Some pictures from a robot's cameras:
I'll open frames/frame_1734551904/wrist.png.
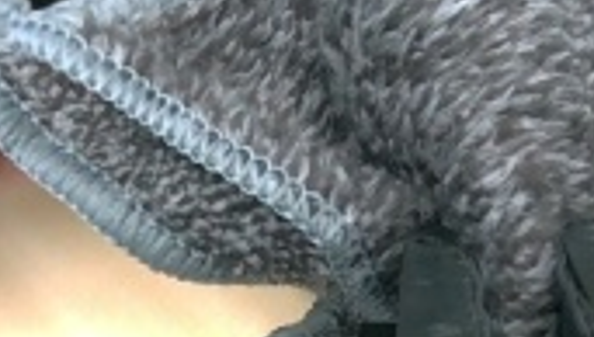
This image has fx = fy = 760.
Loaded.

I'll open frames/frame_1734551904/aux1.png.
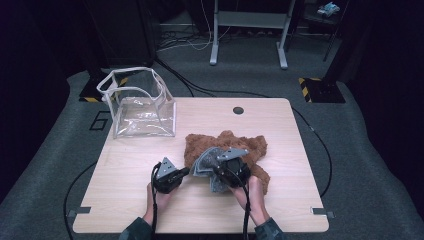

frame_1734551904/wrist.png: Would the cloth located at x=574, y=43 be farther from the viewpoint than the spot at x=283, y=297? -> no
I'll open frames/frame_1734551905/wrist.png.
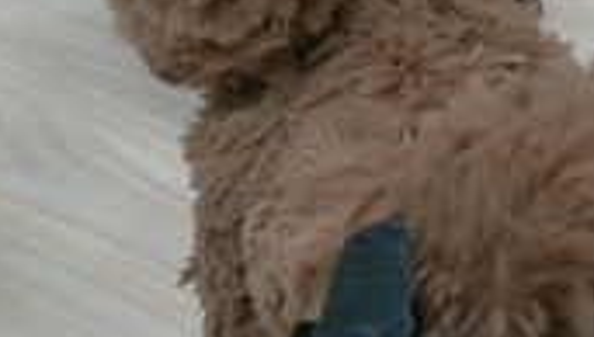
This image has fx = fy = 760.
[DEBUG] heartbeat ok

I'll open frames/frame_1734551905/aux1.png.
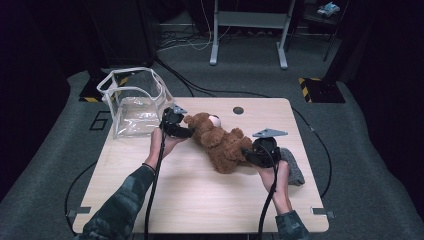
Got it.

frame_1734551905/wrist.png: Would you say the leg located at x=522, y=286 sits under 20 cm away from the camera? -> yes
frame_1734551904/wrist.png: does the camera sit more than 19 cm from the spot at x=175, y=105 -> no
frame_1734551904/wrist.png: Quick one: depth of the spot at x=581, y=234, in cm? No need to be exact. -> 10
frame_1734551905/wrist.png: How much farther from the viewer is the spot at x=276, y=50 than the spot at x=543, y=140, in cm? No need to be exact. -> 8
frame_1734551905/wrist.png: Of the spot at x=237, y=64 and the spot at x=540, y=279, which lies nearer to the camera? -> spot at x=540, y=279
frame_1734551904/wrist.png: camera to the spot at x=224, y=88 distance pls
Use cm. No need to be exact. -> 11
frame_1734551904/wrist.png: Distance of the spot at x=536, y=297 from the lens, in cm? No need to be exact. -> 9
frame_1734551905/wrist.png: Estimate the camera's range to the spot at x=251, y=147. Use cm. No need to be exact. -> 17
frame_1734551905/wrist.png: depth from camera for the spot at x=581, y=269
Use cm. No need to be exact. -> 8
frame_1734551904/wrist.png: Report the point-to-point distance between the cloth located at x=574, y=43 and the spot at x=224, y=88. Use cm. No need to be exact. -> 5
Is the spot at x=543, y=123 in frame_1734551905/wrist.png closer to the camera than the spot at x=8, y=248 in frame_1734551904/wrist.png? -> yes
